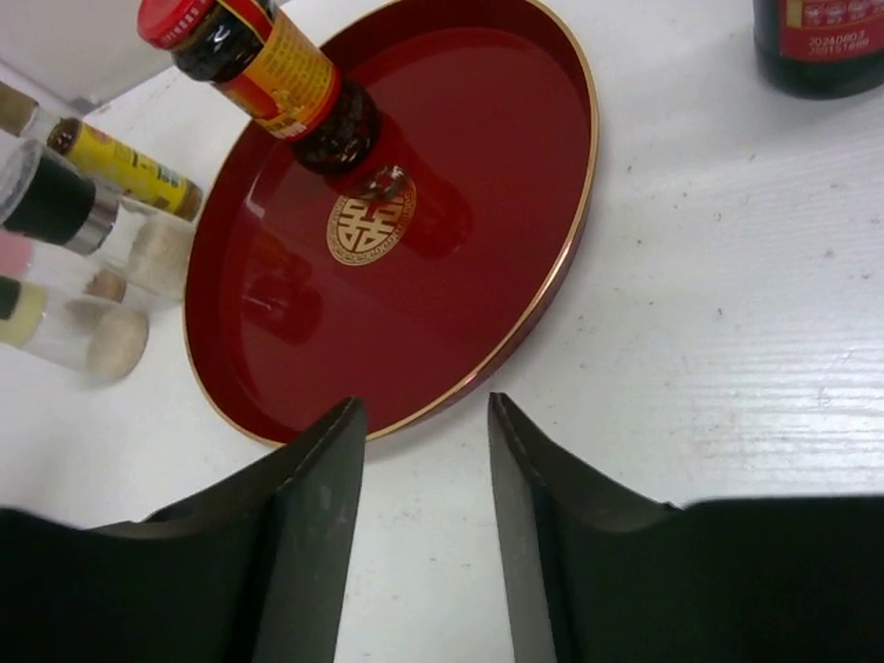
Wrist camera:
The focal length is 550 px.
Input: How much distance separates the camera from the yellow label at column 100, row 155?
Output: 0.397m
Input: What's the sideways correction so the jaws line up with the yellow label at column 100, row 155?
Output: left 0.248m
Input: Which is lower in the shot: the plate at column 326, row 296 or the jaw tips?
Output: the jaw tips
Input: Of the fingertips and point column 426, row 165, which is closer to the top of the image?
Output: point column 426, row 165
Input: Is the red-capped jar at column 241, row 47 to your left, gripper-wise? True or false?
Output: true
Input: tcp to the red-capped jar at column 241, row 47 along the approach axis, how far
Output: 0.213m
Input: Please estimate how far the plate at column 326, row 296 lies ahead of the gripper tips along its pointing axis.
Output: 0.156m
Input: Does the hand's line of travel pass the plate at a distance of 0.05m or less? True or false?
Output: false
